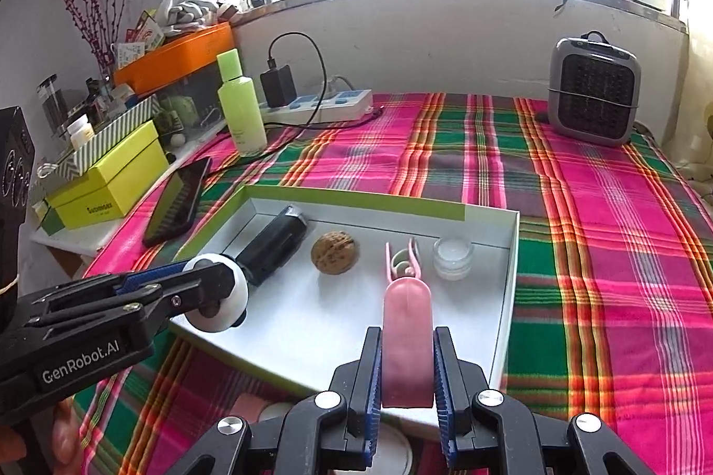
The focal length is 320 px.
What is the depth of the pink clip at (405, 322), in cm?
11.1
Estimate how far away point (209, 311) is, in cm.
14.1
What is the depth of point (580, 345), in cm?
16.9
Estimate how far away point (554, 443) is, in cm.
6.3
